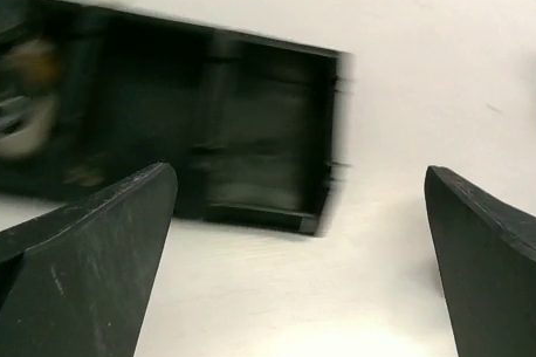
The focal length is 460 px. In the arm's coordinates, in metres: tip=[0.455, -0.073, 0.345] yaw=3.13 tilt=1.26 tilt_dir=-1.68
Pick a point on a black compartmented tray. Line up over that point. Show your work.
Black compartmented tray: pixel (163, 79)
Where the gripper would land: (221, 257)
Error right in the image ≈ -0.074 m
Error up in the image ≈ 0.180 m
Image right, in the arm's axes = (cos(yaw), sin(yaw)) = (cos(3.13), sin(3.13)) = (-1.000, 0.012)
Image up, in the arm's axes = (-sin(yaw), cos(yaw)) = (-0.012, -1.000)
Move = error right × image right + error up × image up = -0.074 × (-1.000, 0.012) + 0.180 × (-0.012, -1.000) = (0.072, -0.181) m
Goal = tip + move = (0.455, -0.073) + (0.072, -0.181) = (0.527, -0.254) m
Length of the move = √(0.072² + (-0.181)²) = 0.195 m
Lined up already (within 0.02 m)? 0.195 ≥ 0.02, so no
